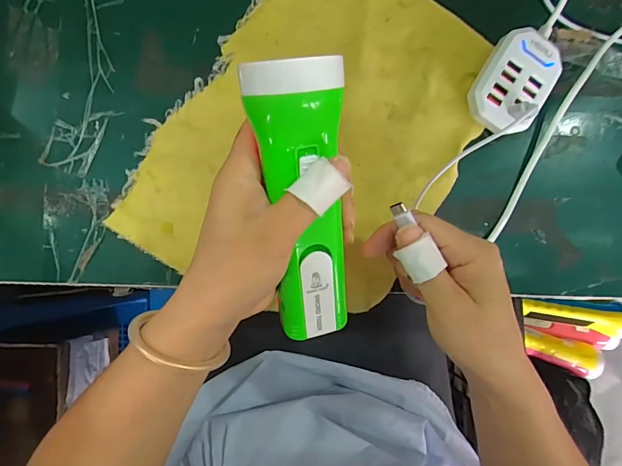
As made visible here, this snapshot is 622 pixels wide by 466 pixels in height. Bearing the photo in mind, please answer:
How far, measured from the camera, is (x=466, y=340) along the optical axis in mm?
235

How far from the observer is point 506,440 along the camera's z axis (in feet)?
0.90

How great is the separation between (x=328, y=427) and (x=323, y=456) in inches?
1.03

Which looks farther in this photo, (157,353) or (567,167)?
(567,167)

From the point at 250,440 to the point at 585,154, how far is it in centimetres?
38.2

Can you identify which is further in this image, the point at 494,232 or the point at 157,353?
the point at 494,232

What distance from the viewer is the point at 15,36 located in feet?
1.02

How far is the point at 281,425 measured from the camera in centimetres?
37.5

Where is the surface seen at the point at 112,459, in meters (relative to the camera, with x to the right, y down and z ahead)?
(-0.121, 0.139, 0.246)

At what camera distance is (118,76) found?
315 millimetres

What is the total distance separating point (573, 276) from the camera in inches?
12.95

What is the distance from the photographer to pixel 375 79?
0.32m

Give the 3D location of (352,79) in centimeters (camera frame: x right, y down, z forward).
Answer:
(3.3, -12.2, 32.1)

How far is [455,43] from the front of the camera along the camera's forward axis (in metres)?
0.32

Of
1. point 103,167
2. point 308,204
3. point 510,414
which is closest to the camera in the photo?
point 308,204

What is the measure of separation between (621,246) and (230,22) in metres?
0.36

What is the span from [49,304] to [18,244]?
542mm

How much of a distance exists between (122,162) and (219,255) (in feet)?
0.52

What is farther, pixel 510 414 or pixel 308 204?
pixel 510 414

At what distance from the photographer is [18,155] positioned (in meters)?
0.31

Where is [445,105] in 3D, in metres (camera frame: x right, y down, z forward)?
(0.107, -0.102, 0.320)

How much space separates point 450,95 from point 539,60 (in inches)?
2.57

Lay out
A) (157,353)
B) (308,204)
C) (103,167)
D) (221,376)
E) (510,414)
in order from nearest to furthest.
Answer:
1. (308,204)
2. (157,353)
3. (510,414)
4. (103,167)
5. (221,376)
